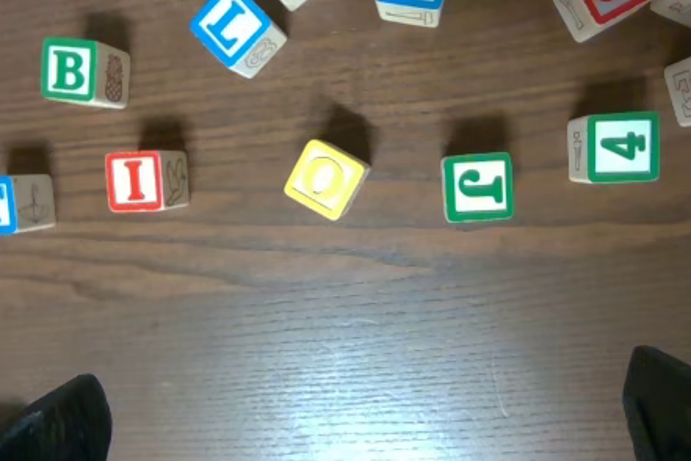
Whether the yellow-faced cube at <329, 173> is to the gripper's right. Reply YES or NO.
NO.

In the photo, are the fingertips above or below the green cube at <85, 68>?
Below.

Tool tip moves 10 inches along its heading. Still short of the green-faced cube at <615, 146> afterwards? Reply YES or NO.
NO.

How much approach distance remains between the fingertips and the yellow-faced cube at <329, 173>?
155 millimeters.

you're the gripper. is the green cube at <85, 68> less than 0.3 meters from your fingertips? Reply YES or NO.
YES.

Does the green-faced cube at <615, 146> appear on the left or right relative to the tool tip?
Right.

